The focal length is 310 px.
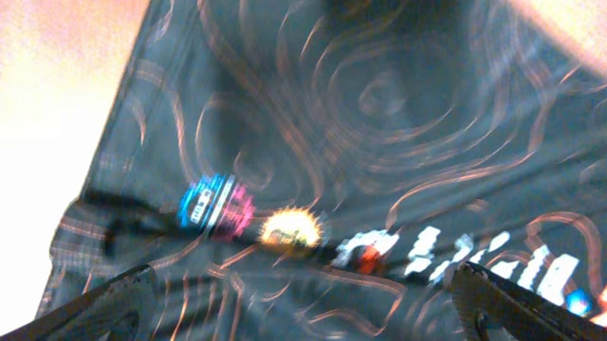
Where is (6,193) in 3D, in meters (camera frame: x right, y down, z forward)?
(-0.163, 0.012, 0.166)

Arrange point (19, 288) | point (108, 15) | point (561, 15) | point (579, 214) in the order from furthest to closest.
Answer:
1. point (579, 214)
2. point (561, 15)
3. point (19, 288)
4. point (108, 15)

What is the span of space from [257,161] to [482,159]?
16.2 cm

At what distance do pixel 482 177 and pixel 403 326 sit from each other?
0.130 m

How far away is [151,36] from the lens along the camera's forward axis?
16.4 centimetres

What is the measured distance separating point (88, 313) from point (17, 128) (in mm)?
151

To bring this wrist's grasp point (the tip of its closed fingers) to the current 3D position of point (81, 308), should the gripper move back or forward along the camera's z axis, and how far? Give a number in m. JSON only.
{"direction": "back", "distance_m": 0.030}

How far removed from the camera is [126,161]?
0.175 metres

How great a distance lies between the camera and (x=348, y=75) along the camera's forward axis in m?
0.190

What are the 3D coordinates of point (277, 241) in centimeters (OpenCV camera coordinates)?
(-1.9, 4.6, 20.4)

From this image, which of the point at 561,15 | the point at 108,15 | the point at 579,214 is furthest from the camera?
the point at 579,214

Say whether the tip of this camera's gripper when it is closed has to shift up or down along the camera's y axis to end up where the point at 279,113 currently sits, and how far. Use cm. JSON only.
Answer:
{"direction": "up", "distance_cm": 6.9}

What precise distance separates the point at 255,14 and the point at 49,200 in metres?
0.156

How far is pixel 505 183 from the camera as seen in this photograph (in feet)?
0.761

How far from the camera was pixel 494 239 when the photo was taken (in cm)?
24.1

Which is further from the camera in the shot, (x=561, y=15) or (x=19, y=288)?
(x=561, y=15)

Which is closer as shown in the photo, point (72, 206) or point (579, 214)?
point (72, 206)

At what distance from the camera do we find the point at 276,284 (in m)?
0.211

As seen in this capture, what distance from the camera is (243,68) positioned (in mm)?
177

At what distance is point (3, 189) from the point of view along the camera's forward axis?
0.543 feet

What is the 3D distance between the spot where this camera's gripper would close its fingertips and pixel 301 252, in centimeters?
11.7

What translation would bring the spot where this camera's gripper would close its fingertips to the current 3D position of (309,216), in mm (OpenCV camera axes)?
(3, -3, 110)

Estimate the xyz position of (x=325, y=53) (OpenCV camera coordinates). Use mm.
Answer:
(12, -70, 184)

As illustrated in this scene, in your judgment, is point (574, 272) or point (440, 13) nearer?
point (440, 13)

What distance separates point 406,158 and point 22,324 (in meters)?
0.259

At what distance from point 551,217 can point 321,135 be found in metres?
0.207

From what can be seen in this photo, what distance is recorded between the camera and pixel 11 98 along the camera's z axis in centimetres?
15.7
